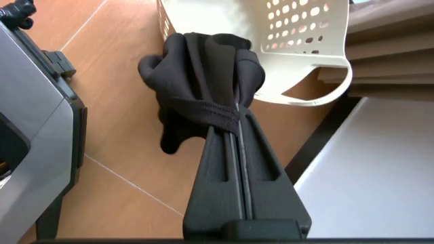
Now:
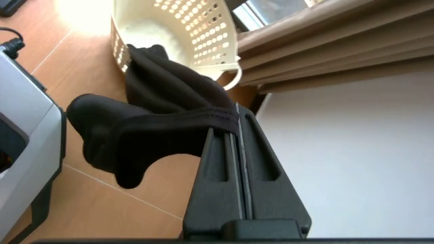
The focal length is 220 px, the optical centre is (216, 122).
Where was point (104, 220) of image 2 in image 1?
[133, 225]
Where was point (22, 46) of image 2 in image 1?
[33, 11]
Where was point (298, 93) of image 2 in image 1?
[416, 106]
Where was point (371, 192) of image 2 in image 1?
out of view
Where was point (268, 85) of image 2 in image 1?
[363, 85]
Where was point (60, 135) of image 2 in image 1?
[71, 138]
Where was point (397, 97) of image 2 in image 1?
out of view
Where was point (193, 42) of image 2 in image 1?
[270, 16]
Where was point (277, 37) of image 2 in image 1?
[418, 15]
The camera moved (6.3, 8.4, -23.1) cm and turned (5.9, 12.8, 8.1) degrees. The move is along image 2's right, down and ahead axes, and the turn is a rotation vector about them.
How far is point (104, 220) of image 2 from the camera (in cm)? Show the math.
In image 1: (133, 225)
Lens distortion: small
Corrected for the turn = (133, 225) rotated by (-5.9, -12.8, -8.1) degrees = (84, 285)
Parallax in y = 285 - 220 = 65 px
Pixels from centre = 285 - 122 = 163 px
Depth = (focal length · move down - pixels from centre · move ahead) / parallax = (220 · 8.4 - 163 · (-23.1)) / 65 = (1848 - (-3765.3)) / 65 = 5613.3 / 65 = 86.4 cm
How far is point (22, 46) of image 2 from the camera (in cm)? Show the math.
In image 1: (33, 11)
Lens distortion: small
Corrected for the turn = (33, 11) rotated by (-5.9, -12.8, -8.1) degrees = (-76, 49)
Parallax in x = -76 - 22 = -98 px
Pixels from centre = -76 - 216 = -292 px
Depth = (focal length · move right - pixels from centre · move ahead) / parallax = (220 · 6.3 - (-292) · (-23.1)) / (-98) = (1386 - 6745.2) / (-98) = -5359.2 / (-98) = 54.7 cm
